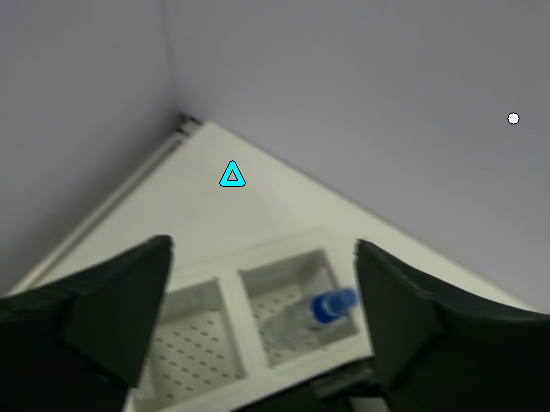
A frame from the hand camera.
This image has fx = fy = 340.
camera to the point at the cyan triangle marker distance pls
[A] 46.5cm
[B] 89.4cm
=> [A]
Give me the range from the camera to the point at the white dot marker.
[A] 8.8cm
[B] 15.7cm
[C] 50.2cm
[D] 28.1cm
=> [D]
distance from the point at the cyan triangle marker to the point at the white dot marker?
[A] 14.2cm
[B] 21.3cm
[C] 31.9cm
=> [C]
